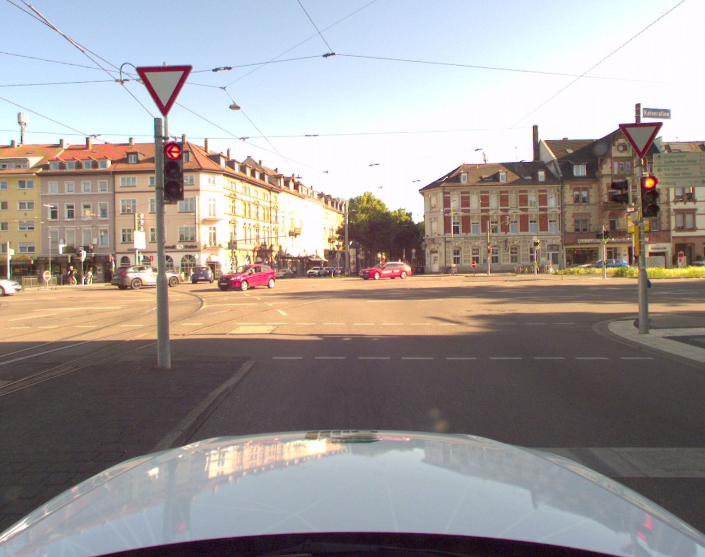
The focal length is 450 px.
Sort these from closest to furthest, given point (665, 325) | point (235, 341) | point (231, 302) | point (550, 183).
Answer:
point (235, 341) < point (665, 325) < point (231, 302) < point (550, 183)

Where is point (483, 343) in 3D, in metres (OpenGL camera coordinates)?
(2.38, -1.17, -8.32)

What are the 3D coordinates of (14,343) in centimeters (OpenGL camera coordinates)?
(-645, -122, -831)

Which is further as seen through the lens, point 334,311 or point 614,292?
point 614,292

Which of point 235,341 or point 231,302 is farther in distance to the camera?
point 231,302

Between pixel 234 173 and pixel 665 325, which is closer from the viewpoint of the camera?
pixel 665 325

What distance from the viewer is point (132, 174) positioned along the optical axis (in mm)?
56699

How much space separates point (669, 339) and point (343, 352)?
19.7 ft

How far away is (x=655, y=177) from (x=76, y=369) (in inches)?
432

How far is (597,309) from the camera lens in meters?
13.7

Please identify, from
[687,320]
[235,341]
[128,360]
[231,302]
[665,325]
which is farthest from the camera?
[231,302]

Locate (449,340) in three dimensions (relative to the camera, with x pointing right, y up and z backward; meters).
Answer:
(1.84, -1.15, -8.65)

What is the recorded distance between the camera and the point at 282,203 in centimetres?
7762

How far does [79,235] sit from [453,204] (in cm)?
4905

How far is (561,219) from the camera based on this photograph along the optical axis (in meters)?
58.1

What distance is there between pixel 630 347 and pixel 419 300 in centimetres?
924

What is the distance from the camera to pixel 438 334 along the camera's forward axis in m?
9.31

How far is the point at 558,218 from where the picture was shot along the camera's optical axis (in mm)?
58180

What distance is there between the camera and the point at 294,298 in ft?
60.4

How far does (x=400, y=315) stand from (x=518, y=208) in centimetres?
5061

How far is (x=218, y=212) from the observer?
58186 mm

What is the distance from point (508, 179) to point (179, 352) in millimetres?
57524

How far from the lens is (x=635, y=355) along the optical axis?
7.33 metres
